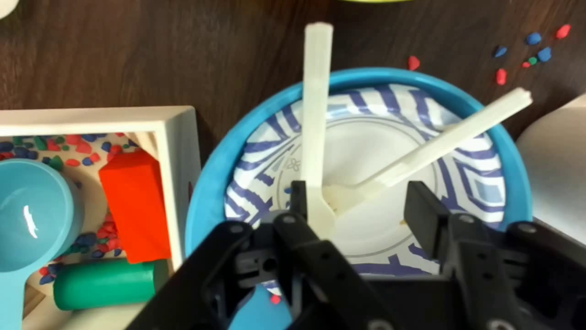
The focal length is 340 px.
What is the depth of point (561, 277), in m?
0.101
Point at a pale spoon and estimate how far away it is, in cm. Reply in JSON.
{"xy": [316, 101], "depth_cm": 14.4}
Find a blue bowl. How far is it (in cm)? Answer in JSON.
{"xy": [205, 202], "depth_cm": 15.9}
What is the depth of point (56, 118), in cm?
16.3
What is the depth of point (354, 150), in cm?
19.4
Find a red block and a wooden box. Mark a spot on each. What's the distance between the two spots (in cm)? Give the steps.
Red block: pixel (135, 206), depth ≈ 18.3 cm
Wooden box: pixel (182, 151), depth ≈ 17.4 cm
Difference across the image ≈ 4.1 cm
Depth difference = 18.3 - 17.4 = 0.9 cm
Distance = √(difference across the image² + depth difference²) = √(4.1² + 0.9²) = 4.2 cm
